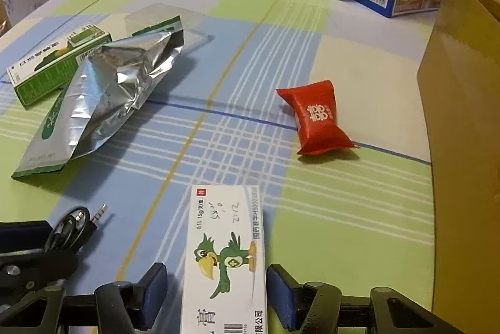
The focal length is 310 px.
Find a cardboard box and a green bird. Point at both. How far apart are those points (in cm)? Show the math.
Cardboard box: pixel (224, 297), depth ≈ 12.4 cm
Green bird: pixel (231, 258), depth ≈ 13.4 cm
Difference in the image plane ≈ 1.5 cm
Depth difference = 13.4 − 12.4 = 1.0 cm
Straight-line distance = √(difference in the image plane² + depth difference²) = √(1.5² + 1.0²) = 1.8 cm
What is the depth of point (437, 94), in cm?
20.7
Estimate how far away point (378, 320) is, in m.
0.069
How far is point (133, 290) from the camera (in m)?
0.102
